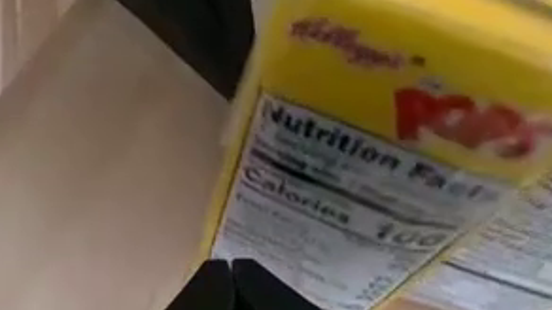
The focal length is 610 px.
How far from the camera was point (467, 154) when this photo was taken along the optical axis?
0.298 ft

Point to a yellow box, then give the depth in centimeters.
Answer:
(450, 121), 8.6 centimeters

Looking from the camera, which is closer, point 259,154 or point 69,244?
point 259,154

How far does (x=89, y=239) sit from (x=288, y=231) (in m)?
0.071

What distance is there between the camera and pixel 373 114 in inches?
3.47

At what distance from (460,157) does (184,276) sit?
0.100 m

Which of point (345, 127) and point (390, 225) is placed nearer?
point (345, 127)

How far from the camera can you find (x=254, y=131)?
0.100 meters

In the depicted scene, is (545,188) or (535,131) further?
(545,188)

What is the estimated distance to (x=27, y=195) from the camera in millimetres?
172

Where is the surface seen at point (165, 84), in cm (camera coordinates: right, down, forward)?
(-3.7, -2.3, 20.2)

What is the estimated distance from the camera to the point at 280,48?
0.270ft

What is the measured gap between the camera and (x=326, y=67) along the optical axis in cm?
8.2

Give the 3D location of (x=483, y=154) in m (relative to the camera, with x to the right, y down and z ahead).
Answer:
(0.028, 0.000, 0.090)

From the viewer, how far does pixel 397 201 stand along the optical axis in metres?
0.106

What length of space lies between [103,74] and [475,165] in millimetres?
139

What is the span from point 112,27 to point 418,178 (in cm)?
14.4

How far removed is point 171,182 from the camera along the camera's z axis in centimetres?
18.4
